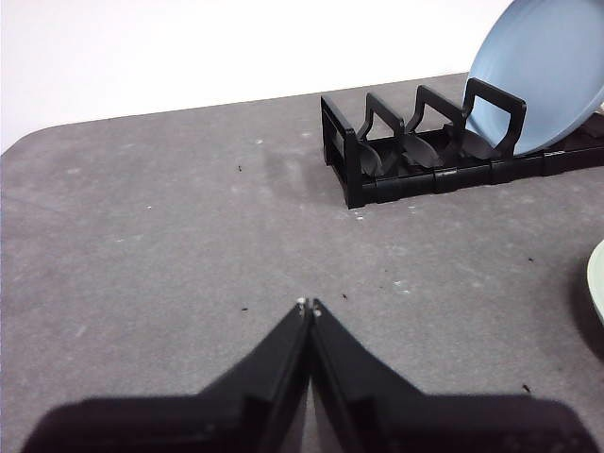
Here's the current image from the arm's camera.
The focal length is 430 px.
Between pixel [461, 30] and pixel [581, 63], the one closer to the camera is pixel [581, 63].
From the camera's viewpoint, the closer of pixel [121, 209] and pixel [50, 301] is pixel [50, 301].
From pixel [230, 316] to pixel [20, 266] it is 213 millimetres.
The camera's distance to pixel [230, 316] comes out to 307 millimetres.
